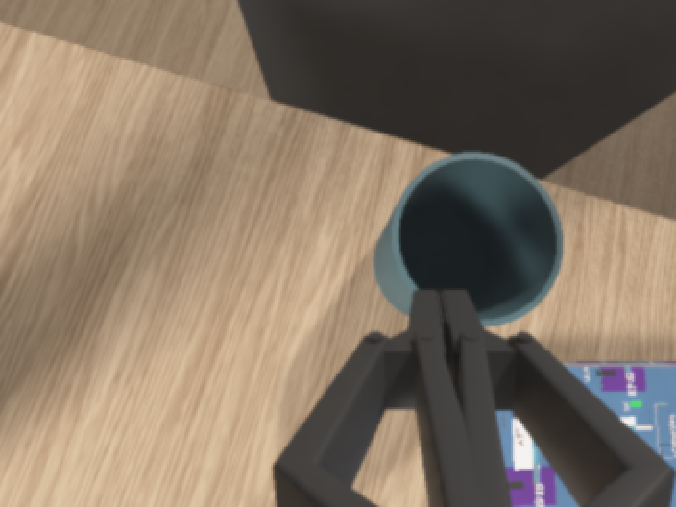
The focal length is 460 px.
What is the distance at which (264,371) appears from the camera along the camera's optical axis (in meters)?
0.296

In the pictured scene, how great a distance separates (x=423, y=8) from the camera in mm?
643

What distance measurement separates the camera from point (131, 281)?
30.3cm

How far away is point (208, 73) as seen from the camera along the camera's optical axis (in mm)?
1206

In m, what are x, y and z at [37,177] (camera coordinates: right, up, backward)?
(-0.188, 0.049, -0.312)

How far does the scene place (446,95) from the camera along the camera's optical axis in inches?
33.81

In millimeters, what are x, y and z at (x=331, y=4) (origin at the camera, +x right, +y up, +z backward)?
(-9, 393, -705)

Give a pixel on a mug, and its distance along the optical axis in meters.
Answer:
(473, 237), 0.301 meters

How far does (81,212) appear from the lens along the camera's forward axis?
1.014 feet

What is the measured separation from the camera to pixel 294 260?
30.4cm

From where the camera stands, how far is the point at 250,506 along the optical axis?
0.287 meters
